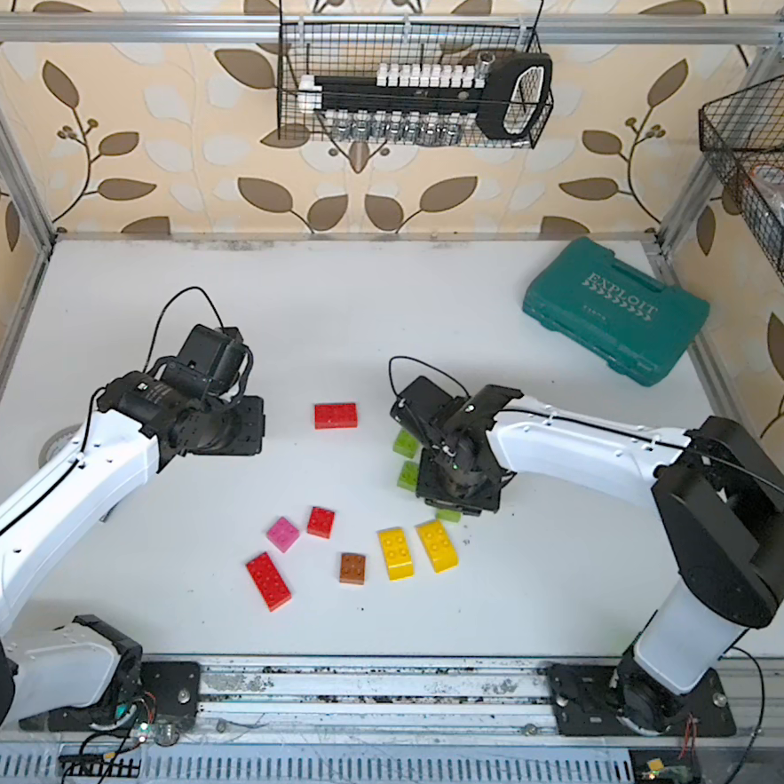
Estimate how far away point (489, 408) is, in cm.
66.0
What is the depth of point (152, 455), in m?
0.55
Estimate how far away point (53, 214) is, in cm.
123.7
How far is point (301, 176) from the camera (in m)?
1.16
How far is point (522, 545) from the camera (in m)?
0.88
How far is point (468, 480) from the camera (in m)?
0.74
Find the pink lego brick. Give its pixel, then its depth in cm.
(283, 533), 86.7 cm
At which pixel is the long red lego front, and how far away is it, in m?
(261, 569), 0.835 m
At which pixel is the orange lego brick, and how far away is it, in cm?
(352, 567), 83.7 cm
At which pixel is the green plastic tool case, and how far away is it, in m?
(621, 315), 1.050 m
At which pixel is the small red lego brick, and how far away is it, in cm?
(321, 522), 87.4 cm
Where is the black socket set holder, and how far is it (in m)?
(503, 96), 0.851 m
